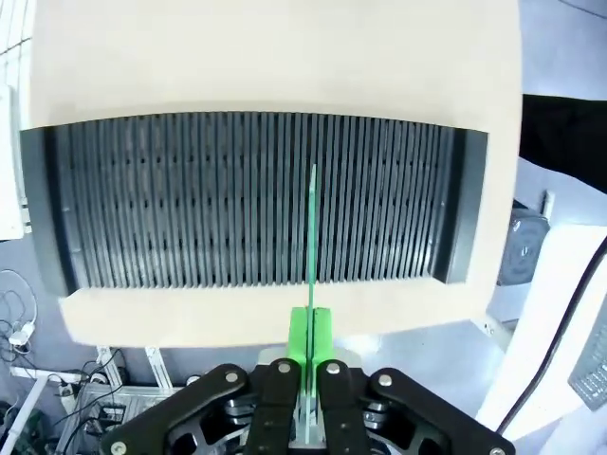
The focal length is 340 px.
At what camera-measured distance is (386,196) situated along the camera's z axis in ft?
1.14

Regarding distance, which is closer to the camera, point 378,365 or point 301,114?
point 301,114

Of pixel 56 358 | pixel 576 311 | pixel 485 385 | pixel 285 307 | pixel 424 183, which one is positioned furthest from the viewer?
pixel 485 385

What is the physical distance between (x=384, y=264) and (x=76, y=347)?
1.56 meters

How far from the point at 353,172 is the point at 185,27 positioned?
0.23 meters

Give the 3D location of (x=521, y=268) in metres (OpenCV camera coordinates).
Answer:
(0.824, 0.119, 1.096)

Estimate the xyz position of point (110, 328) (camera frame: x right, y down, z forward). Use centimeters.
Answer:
(-23.7, 11.3, 36.3)

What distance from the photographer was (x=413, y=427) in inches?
3.32

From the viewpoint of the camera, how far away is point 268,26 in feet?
0.95

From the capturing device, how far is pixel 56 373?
4.288ft

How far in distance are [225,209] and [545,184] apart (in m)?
1.79

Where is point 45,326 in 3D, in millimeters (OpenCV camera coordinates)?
(-1208, 420, 1233)

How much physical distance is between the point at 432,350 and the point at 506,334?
3.847 ft

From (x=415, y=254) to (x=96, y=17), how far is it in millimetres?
440

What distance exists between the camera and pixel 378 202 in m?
0.35

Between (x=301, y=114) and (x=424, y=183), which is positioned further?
(x=424, y=183)

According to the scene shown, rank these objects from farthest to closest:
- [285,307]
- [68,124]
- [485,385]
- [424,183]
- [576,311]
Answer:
[485,385] > [576,311] > [285,307] > [424,183] > [68,124]

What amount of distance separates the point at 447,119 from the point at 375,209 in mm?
140

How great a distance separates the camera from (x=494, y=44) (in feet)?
1.08

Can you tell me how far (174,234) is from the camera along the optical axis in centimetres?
31.9

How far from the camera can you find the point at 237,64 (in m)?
0.30

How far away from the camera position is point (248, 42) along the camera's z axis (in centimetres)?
29.2

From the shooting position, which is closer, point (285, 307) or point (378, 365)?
point (285, 307)
